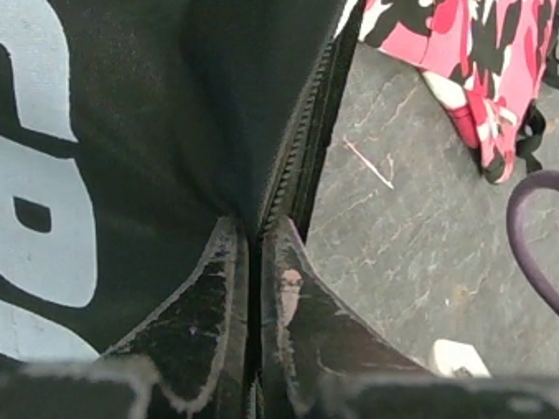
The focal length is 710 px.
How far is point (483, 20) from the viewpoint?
536 mm

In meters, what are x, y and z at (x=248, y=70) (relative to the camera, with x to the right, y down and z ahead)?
(-0.006, -0.028, 0.143)

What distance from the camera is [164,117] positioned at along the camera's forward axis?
0.513 ft

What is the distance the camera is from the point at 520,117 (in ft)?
1.96

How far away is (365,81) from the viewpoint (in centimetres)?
48.1

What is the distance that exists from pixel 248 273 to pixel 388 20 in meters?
0.38

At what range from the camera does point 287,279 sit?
10.6 centimetres

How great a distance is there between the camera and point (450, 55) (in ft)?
1.65

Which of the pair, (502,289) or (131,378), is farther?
(502,289)

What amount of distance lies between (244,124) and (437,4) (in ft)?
1.24

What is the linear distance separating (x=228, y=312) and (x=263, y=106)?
0.06 meters

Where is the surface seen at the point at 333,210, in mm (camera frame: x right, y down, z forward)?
(35, 0, 463)

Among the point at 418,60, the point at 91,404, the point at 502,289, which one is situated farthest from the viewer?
the point at 502,289

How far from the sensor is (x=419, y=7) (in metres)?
0.47

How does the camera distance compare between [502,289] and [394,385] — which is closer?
[394,385]

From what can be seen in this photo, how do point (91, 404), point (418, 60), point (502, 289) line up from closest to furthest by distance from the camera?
point (91, 404)
point (418, 60)
point (502, 289)

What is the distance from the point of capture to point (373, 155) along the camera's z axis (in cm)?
49.3

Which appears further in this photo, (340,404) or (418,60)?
(418,60)

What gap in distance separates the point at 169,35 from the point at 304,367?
9.6 cm

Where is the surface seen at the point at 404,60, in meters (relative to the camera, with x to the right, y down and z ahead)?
(0.085, -0.102, 0.482)

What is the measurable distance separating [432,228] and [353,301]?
11.2 cm

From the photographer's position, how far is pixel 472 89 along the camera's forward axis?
53.2cm

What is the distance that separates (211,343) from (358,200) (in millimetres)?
403
